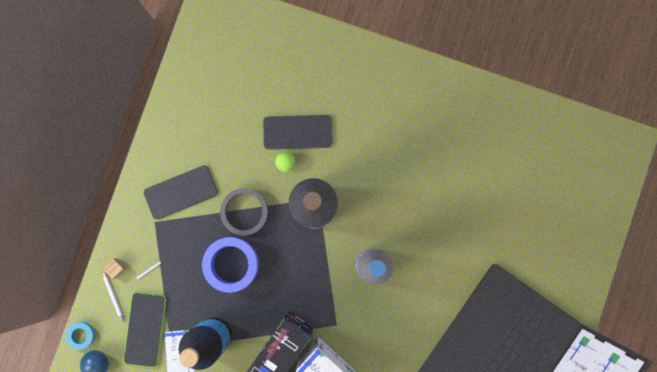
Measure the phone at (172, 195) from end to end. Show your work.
Actual size ≈ 14.3 cm
Edges: (148, 205), (212, 179)
Apparent size = √((212 - 148)² + (205 - 179)²) = 69 px
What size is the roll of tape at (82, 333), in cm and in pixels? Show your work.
Actual size ≈ 5.9 cm
Edges: (67, 342), (93, 328)
Apparent size = √((93 - 67)² + (342 - 328)²) = 30 px
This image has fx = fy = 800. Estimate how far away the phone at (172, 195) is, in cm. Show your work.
Distance from the camera = focal length × actual size / apparent size = 800 × 14.3 / 69 = 165.8 cm
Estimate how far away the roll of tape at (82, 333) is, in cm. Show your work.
Distance from the camera = focal length × actual size / apparent size = 800 × 5.9 / 30 = 157.3 cm
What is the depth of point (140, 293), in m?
1.629
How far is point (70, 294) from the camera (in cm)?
241.7
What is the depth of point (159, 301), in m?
1.627
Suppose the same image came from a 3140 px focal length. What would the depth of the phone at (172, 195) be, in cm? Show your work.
Distance from the camera = focal length × actual size / apparent size = 3140 × 14.3 / 69 = 650.8 cm
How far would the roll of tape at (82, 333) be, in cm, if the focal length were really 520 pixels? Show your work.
Distance from the camera = focal length × actual size / apparent size = 520 × 5.9 / 30 = 102.3 cm
